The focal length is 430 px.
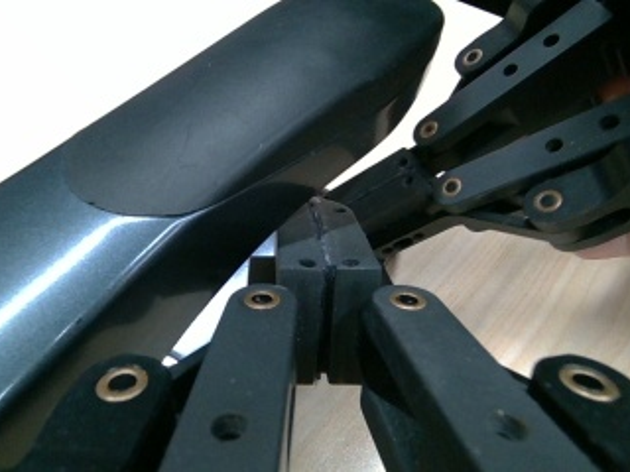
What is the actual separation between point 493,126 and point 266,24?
71mm

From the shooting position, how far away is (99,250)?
0.055 meters

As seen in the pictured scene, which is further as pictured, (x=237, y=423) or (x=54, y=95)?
(x=54, y=95)

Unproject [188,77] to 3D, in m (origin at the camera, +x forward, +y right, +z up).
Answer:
(0.073, -0.022, 0.028)

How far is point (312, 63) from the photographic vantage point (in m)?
0.080

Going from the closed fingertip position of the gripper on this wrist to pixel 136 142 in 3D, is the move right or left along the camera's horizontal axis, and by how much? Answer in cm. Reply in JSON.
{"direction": "left", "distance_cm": 2.8}

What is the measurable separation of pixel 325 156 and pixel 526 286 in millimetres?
124

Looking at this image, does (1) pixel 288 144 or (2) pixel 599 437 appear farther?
(1) pixel 288 144

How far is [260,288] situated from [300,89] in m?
0.036

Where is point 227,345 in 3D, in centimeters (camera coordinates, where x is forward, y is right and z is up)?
(6.1, -1.3, -1.6)

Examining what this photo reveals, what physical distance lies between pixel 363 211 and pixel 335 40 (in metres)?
0.055

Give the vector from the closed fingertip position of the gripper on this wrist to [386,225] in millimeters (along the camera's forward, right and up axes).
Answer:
(14, 20, 11)

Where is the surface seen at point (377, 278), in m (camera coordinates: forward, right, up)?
(0.079, 0.011, -0.008)

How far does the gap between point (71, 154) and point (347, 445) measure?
0.353 feet

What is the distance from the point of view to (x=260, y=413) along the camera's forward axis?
0.162ft

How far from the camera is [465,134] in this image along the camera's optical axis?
12.0cm

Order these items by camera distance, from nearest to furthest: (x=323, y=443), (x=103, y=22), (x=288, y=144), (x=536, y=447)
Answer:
(x=536, y=447), (x=288, y=144), (x=323, y=443), (x=103, y=22)

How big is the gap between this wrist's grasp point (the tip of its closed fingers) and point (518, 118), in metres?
0.067

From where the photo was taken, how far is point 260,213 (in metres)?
0.075

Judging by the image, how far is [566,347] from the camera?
0.513 ft

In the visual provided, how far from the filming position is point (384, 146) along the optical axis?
218 mm

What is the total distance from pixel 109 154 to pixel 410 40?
6.4 centimetres

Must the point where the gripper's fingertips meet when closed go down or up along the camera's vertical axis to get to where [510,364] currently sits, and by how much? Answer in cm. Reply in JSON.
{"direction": "down", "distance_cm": 3.6}

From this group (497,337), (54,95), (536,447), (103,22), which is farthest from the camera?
(103,22)

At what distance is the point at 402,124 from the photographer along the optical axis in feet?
0.758

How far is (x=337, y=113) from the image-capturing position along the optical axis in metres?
0.077

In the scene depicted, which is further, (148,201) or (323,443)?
(323,443)
